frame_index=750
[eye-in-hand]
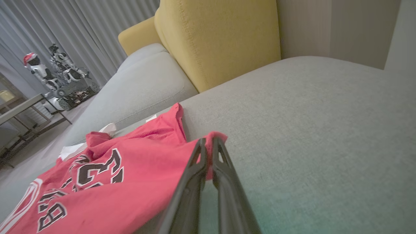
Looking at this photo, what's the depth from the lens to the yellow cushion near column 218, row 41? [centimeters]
45.9 cm
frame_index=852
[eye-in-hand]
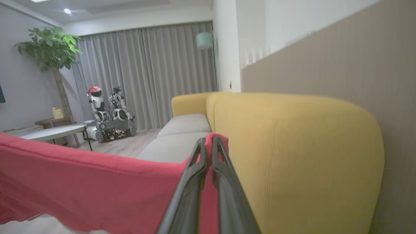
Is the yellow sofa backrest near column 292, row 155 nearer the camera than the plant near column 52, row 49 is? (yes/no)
Yes
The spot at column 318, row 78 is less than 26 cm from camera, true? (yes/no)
No
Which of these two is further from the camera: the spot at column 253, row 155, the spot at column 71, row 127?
The spot at column 71, row 127
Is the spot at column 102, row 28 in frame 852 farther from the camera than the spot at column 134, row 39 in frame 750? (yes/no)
Yes
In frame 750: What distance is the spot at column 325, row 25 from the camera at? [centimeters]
38.0 cm
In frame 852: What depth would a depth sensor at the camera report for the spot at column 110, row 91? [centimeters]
339.3 cm
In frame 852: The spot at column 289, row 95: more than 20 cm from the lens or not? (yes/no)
Yes
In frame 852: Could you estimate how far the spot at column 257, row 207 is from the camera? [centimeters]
40.0 cm
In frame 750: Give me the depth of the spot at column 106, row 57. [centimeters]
310.5 cm
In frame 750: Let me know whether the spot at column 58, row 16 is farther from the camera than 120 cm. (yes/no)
Yes
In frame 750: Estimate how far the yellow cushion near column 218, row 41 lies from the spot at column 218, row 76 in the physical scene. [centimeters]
9.9 cm
